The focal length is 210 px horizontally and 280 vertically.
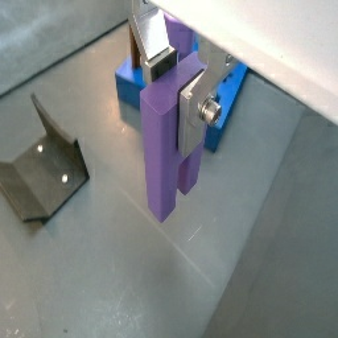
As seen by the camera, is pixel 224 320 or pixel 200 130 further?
pixel 224 320

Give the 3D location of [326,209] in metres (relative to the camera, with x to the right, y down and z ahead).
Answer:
(0.204, 0.038, 0.257)

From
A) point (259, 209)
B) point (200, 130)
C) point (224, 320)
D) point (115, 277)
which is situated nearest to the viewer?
point (200, 130)

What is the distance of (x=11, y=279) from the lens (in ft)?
0.910

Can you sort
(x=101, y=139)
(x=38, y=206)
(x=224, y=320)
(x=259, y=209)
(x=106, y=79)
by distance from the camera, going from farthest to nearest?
(x=106, y=79) > (x=101, y=139) > (x=259, y=209) > (x=38, y=206) > (x=224, y=320)

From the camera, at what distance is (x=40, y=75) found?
47.9 cm

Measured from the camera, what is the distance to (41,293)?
0.887ft

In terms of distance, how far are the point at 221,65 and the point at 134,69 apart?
35.4cm

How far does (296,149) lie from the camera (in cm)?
37.8

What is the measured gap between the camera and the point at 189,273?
28.9 cm

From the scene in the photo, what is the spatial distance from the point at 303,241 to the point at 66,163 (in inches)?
14.43

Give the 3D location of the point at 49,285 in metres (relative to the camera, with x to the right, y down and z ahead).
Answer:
(-0.156, 0.118, 0.275)

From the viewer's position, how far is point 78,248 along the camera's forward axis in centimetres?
29.9

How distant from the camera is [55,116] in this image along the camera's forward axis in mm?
420

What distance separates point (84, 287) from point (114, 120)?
24.2cm

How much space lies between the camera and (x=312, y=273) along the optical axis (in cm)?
21.8

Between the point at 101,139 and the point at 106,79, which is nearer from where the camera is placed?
the point at 101,139

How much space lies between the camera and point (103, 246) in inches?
11.92

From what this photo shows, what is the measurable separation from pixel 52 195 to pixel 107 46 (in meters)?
0.351

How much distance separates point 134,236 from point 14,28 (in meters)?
0.448

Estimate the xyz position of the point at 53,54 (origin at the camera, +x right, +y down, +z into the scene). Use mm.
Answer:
(-271, -208, 495)

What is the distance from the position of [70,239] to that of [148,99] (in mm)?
250

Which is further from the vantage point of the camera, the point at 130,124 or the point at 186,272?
the point at 130,124
